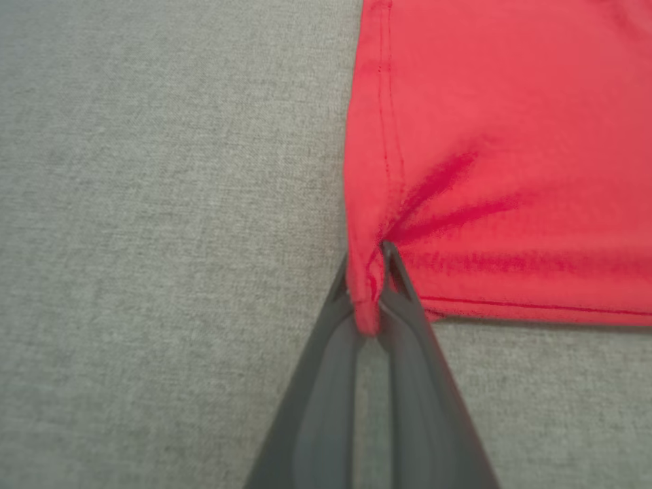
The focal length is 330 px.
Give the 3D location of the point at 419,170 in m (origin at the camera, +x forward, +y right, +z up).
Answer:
(0.120, 0.035, 0.027)

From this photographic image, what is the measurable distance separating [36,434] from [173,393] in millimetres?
37

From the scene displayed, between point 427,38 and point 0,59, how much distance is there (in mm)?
223

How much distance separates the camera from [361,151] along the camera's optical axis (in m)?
0.126

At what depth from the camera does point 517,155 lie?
128 mm

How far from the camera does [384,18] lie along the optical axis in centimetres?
18.0

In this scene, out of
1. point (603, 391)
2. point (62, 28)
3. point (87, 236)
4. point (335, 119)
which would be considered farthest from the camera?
point (62, 28)

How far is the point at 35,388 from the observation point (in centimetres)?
9.7

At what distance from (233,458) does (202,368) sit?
2.5 cm

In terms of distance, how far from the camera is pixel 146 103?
0.486ft

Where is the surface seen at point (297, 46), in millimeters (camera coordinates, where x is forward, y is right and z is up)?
(169, -15, 102)

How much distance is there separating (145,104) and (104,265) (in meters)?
0.077

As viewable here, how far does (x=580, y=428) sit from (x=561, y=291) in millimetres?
41

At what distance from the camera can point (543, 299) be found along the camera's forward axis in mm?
101

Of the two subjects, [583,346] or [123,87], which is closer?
[583,346]

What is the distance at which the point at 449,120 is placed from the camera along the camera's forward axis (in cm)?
13.9

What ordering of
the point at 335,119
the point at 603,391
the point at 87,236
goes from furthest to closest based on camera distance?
the point at 335,119 > the point at 87,236 > the point at 603,391

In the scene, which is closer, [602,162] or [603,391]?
[603,391]

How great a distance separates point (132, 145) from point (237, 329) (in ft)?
0.290

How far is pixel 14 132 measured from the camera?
0.466ft

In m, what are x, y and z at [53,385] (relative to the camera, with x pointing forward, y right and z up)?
(0.098, -0.075, -0.039)

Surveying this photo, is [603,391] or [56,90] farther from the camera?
[56,90]

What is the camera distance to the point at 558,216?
0.372ft
